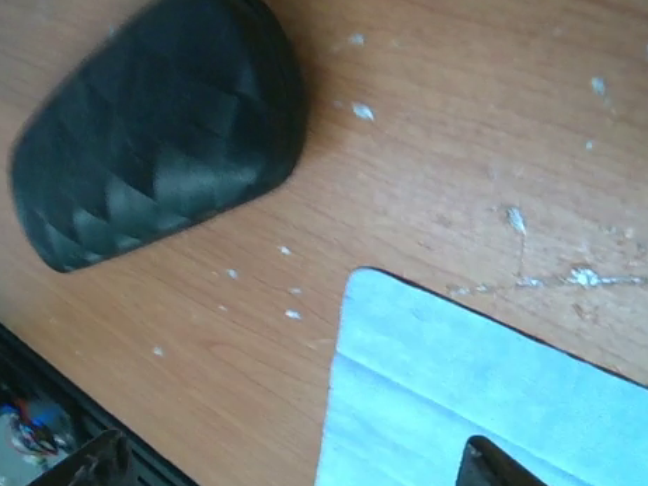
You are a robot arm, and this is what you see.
Out of the surface at [285, 212] and the surface at [495, 125], which one is the farther away? Tell me briefly.
Answer:
Probably the surface at [285, 212].
For this image, determine the depth of the surface at [529, 296]. Give it in cm. Tell me briefly.
Answer:
14.6 cm from the camera.
What depth does the camera see the surface at [571, 283] at, in cm? Tell me briefly.
Answer:
The camera is 13.8 cm from the surface at [571, 283].
